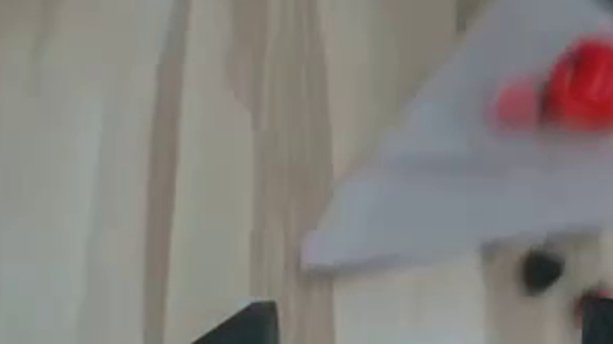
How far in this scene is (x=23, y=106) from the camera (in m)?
0.405

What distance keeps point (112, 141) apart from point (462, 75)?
22.3 centimetres

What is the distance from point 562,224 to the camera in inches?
16.03

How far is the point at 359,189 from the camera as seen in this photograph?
39.2 centimetres

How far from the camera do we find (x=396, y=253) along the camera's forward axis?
0.386 m

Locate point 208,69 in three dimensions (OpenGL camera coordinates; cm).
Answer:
(-6.0, 6.3, -43.1)

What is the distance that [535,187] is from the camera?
0.415m

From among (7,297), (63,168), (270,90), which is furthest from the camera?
(270,90)

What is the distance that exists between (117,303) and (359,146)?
168 mm

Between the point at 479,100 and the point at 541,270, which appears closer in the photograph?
the point at 541,270

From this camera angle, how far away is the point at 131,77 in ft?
1.384

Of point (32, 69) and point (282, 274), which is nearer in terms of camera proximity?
point (282, 274)

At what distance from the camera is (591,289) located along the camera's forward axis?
1.293ft

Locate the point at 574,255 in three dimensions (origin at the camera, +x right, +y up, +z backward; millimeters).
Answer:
(167, -52, -402)

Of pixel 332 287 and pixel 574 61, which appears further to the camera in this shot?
pixel 574 61

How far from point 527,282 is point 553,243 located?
1.42 inches

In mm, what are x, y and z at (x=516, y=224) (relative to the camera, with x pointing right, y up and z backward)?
(130, -33, -403)

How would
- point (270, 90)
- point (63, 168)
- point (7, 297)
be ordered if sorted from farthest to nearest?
point (270, 90) > point (63, 168) > point (7, 297)

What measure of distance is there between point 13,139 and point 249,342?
1.143ft

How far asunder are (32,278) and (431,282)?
21.8 cm

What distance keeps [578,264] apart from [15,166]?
33.5 cm

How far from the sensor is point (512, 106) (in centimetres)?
41.7

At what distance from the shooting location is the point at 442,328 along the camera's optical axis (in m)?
0.374
